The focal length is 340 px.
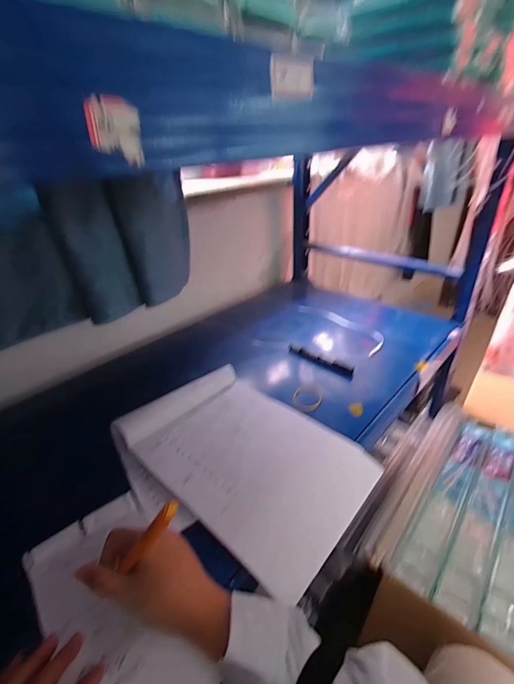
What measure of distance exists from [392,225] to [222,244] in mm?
916

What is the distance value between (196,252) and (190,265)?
3.5cm

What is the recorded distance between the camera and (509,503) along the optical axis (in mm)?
669

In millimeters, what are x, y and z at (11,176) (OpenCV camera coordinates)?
(-370, -249, 504)

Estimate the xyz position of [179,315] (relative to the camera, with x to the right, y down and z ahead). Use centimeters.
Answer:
(-19.1, -6.5, 82.9)

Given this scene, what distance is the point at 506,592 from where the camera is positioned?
546mm

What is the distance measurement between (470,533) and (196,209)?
0.840m

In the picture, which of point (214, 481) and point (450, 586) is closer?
point (214, 481)

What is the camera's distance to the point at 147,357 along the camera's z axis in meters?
0.661

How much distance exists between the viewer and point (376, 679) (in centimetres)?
23.9

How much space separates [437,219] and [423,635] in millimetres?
1805

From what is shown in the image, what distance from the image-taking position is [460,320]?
0.786 m

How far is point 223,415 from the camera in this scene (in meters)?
0.535

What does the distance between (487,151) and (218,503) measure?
783mm

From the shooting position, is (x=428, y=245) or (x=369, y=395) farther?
(x=428, y=245)

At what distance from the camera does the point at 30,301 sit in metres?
0.602

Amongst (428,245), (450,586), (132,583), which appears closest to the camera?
(132,583)

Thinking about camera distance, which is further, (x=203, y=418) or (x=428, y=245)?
(x=428, y=245)

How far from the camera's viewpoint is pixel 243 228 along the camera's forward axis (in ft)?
2.915

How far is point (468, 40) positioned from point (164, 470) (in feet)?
2.080

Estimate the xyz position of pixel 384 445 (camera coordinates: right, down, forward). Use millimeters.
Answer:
(321, 261, 846)

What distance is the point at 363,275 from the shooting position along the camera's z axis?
4.504 feet

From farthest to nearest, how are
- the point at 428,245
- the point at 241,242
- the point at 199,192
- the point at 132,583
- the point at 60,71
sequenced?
the point at 428,245 → the point at 241,242 → the point at 199,192 → the point at 60,71 → the point at 132,583
